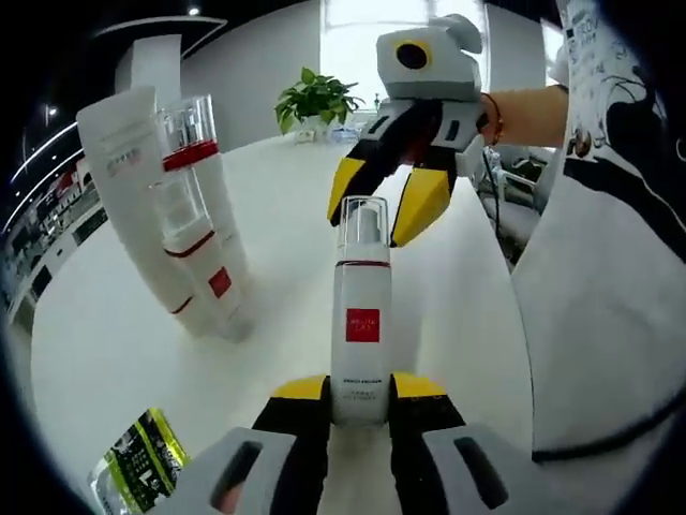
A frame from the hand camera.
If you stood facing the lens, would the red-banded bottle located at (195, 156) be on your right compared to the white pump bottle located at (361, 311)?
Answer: yes
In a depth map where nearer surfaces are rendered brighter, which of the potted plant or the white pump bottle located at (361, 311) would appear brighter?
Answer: the white pump bottle
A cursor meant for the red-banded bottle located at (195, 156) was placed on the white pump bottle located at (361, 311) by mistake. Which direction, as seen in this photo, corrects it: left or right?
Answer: left
